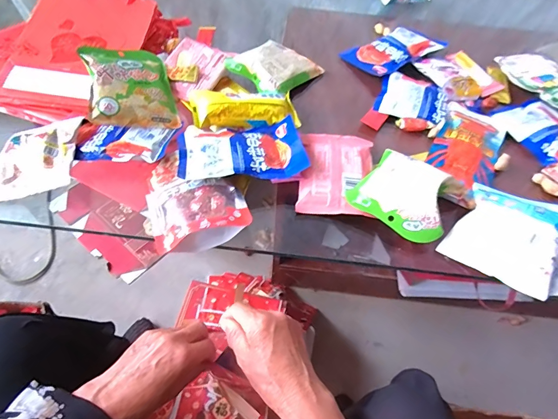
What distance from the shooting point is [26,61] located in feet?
1.930

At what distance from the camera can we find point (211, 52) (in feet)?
2.091

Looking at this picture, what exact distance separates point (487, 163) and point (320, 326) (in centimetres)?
50.4

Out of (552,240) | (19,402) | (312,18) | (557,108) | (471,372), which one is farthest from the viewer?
(312,18)

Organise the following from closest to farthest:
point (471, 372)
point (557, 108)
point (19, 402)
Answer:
point (19, 402) → point (557, 108) → point (471, 372)

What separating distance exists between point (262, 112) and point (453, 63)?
1.299ft

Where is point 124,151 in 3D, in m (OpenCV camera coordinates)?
(-0.215, -0.081, 0.494)

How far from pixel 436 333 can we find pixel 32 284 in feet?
3.377

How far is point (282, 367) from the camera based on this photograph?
34.1 centimetres

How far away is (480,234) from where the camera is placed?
436mm

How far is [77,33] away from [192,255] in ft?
1.808

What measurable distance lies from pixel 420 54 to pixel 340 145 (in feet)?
0.969

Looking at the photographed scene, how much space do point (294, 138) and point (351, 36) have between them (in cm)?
67.7

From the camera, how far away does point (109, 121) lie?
1.693ft

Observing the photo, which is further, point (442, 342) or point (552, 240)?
point (442, 342)

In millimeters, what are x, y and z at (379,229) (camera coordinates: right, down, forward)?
(237, 48, 841)

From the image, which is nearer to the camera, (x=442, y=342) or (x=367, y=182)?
(x=367, y=182)

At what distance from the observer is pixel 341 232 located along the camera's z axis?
85.6 centimetres

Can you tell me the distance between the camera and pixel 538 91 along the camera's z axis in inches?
24.24

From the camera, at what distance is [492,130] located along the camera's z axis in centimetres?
57.6

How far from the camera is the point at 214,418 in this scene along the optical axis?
572 mm

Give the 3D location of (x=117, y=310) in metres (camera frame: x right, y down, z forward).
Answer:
(-0.393, 0.247, 0.862)

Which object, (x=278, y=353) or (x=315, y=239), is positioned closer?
(x=278, y=353)
